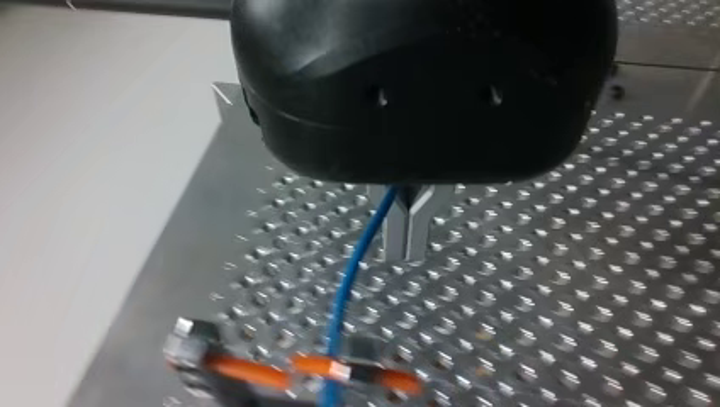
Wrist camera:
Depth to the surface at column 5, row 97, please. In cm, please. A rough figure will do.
About 42 cm from the camera.
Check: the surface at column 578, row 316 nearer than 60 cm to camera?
yes
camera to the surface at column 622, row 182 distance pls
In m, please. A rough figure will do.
The camera is 0.33 m from the surface at column 622, row 182.
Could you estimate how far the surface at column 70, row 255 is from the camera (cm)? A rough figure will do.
It's roughly 31 cm from the lens.
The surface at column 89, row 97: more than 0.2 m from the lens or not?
yes
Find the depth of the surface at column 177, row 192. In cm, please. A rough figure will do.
About 34 cm.
